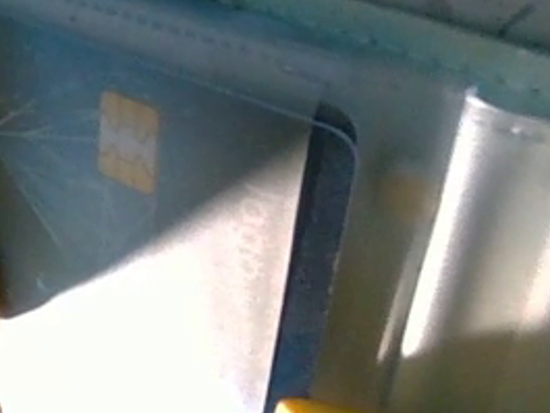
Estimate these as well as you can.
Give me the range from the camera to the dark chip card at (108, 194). 9.8 centimeters
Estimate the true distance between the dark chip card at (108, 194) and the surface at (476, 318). 4.4 centimeters
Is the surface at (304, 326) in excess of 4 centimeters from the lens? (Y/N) Y
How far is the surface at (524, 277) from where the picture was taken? 7.5 centimeters
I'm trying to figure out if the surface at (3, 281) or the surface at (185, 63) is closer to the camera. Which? the surface at (185, 63)
